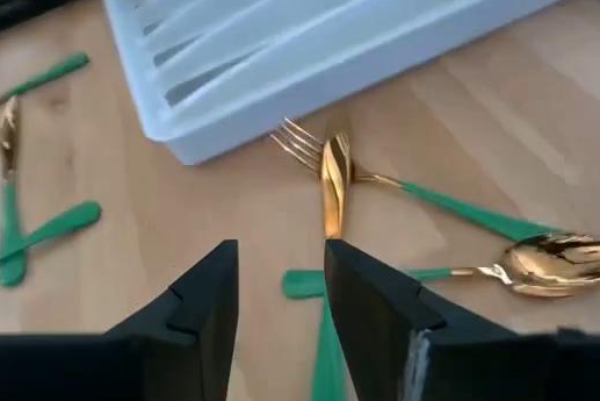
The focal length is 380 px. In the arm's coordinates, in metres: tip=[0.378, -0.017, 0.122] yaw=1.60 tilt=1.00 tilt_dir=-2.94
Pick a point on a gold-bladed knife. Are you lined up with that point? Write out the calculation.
Gold-bladed knife: pixel (330, 198)
Where the gripper would land if lowered straight down: (326, 358)
Error right in the picture ~ 0.015 m
Error up in the picture ~ 0.100 m
Picture right, in the arm's axes = (cos(yaw), sin(yaw)) = (cos(1.60), sin(1.60)) = (-0.029, 1.000)
Picture up, in the arm's axes = (-sin(yaw), cos(yaw)) = (-1.000, -0.029)
Move = error right * picture right + error up * picture up = 0.015 * (-0.029, 1.000) + 0.100 * (-1.000, -0.029) = (-0.100, 0.012) m
Target = tip + move = (0.378, -0.017) + (-0.100, 0.012) = (0.278, -0.005) m
Distance to move = sqrt((-0.100)**2 + 0.012**2) = 0.101 m
Lined up (within 0.02 m)? 0.101 >= 0.02, so no
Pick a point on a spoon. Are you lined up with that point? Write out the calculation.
Spoon: pixel (550, 262)
Where the gripper would land if lowered straight down: (326, 358)
Error right in the picture ~ 0.125 m
Error up in the picture ~ 0.042 m
Picture right, in the arm's axes = (cos(yaw), sin(yaw)) = (cos(1.60), sin(1.60)) = (-0.029, 1.000)
Picture up, in the arm's axes = (-sin(yaw), cos(yaw)) = (-1.000, -0.029)
Move = error right * picture right + error up * picture up = 0.125 * (-0.029, 1.000) + 0.042 * (-1.000, -0.029) = (-0.046, 0.124) m
Target = tip + move = (0.378, -0.017) + (-0.046, 0.124) = (0.332, 0.107) m
Distance to move = sqrt((-0.046)**2 + 0.124**2) = 0.132 m
Lined up (within 0.02 m)? 0.132 >= 0.02, so no
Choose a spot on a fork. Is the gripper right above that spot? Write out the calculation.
Fork: pixel (388, 183)
Where the gripper would land if lowered straight down: (326, 358)
Error right in the picture ~ 0.054 m
Error up in the picture ~ 0.107 m
Picture right, in the arm's axes = (cos(yaw), sin(yaw)) = (cos(1.60), sin(1.60)) = (-0.029, 1.000)
Picture up, in the arm's axes = (-sin(yaw), cos(yaw)) = (-1.000, -0.029)
Move = error right * picture right + error up * picture up = 0.054 * (-0.029, 1.000) + 0.107 * (-1.000, -0.029) = (-0.109, 0.051) m
Target = tip + move = (0.378, -0.017) + (-0.109, 0.051) = (0.269, 0.034) m
Distance to move = sqrt((-0.109)**2 + 0.051**2) = 0.120 m
Lined up (within 0.02 m)? 0.120 >= 0.02, so no
